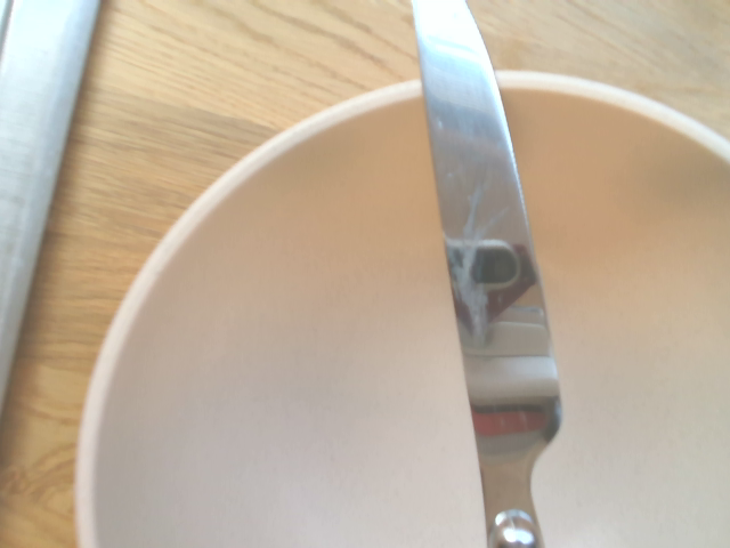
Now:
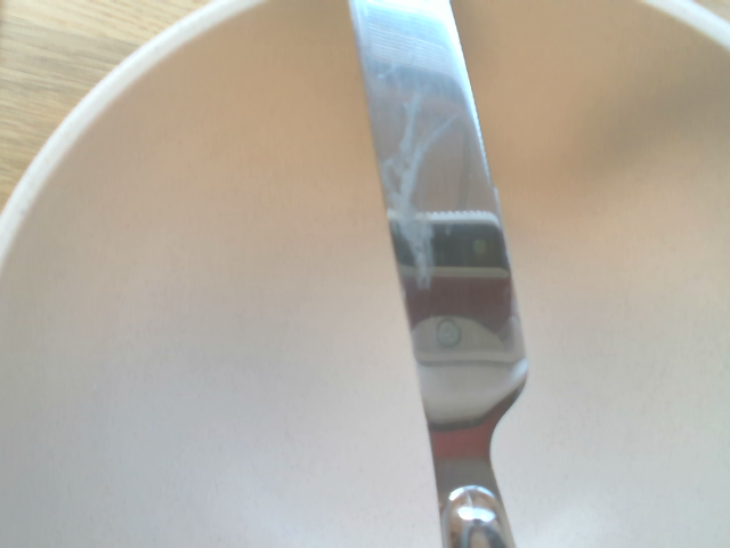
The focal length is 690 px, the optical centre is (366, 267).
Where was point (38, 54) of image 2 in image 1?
[128, 118]
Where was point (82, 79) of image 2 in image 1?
[166, 141]
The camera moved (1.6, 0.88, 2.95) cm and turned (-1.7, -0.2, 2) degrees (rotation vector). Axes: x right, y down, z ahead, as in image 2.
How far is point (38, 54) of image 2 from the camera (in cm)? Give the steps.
Match in image 1: (128, 118)
Lens distortion: small
Corrected for the turn = (128, 118) rotated by (1.7, 0.2, -2) degrees = (124, 105)
Disparity in x = 124 - 38 = 86 px
Pixels from centre = 124 - 366 = -242 px
Depth = (focal length * move right - pixels from centre * move ahead) / disparity = (690 * 1.6 - (-242) * 2.95) / 86 = (1104 - (-713.9)) / 86 = 1817.9 / 86 = 21.1 cm
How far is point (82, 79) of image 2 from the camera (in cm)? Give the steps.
Match in image 1: (166, 141)
Lens distortion: small
Corrected for the turn = (166, 141) rotated by (1.7, 0.2, -2) degrees = (163, 127)
Disparity in x = 163 - 82 = 81 px
Pixels from centre = 163 - 366 = -203 px
Depth = (focal length * move right - pixels from centre * move ahead) / disparity = (690 * 1.6 - (-203) * 2.95) / 81 = (1104 - (-598.85)) / 81 = 1702.85 / 81 = 21.0 cm
